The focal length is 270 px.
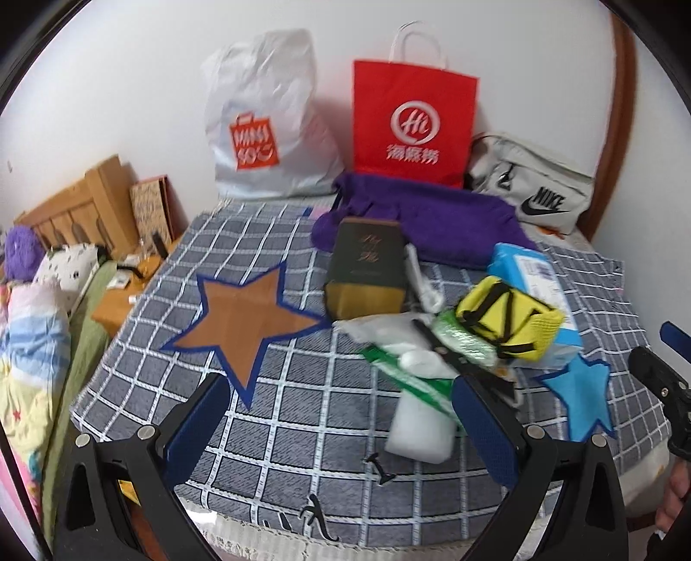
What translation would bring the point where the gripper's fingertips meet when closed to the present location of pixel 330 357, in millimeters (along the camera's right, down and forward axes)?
(-11, 23, 132)

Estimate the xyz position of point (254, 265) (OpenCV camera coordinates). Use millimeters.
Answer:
(-121, -49, 355)

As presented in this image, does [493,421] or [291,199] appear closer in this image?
[493,421]

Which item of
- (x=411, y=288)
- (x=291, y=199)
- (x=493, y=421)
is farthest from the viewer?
(x=291, y=199)

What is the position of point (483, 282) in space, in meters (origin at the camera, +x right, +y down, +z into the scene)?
(0.152, -0.019, 0.254)

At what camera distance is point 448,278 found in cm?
33.8

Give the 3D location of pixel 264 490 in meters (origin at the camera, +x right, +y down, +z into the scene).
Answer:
(-0.062, 0.155, 0.169)

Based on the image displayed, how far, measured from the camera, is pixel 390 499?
16.7 centimetres

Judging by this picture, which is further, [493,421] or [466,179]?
[466,179]

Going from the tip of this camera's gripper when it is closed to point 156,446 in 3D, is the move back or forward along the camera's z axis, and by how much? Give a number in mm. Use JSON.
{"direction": "back", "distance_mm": 74}

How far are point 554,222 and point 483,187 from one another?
19.7cm

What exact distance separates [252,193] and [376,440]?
46.9 centimetres

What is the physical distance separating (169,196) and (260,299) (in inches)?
25.50

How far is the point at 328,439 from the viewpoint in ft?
0.67

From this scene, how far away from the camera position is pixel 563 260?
387 mm

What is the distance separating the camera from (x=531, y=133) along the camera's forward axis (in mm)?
429

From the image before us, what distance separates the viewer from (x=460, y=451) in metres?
0.19

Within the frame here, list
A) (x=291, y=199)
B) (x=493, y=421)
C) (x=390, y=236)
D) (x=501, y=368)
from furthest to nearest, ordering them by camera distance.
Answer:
(x=291, y=199) > (x=390, y=236) > (x=501, y=368) > (x=493, y=421)

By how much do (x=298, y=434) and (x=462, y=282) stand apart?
279 millimetres

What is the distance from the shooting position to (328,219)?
0.36 m

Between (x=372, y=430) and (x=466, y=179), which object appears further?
(x=466, y=179)

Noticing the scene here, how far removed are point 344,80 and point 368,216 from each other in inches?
13.00

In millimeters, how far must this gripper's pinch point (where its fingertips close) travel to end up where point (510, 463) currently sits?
91

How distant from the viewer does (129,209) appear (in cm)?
62.0

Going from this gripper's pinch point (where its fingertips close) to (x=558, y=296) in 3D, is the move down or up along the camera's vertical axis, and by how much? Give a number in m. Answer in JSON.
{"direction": "up", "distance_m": 0.039}

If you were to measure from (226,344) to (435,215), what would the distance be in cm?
39.7

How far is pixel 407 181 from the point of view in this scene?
47.1 centimetres
